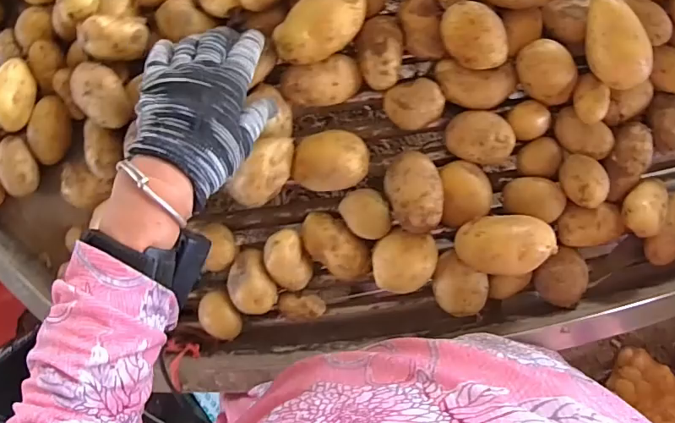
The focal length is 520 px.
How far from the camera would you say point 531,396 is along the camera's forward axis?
23.9cm

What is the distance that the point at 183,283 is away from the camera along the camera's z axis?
371mm

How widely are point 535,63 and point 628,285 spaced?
219 mm

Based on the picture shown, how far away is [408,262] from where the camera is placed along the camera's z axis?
40.5 centimetres

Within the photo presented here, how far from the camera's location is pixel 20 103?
0.415 m

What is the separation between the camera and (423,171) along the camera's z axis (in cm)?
39.5

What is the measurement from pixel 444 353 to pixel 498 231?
11.2 cm

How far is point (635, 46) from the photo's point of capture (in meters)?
0.331

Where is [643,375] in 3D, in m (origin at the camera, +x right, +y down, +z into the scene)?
(0.760, 0.454, 1.117)

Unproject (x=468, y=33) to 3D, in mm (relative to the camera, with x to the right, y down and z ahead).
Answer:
(96, -130, 357)

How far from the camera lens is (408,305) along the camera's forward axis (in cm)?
45.1

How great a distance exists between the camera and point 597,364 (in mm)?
1239

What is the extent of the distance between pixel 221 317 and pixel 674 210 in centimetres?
40.5

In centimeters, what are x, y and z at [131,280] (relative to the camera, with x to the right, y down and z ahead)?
(-12.7, 4.5, 30.1)

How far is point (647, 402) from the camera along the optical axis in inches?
44.50

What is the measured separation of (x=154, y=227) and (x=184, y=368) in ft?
0.577

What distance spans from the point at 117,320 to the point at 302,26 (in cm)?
24.7
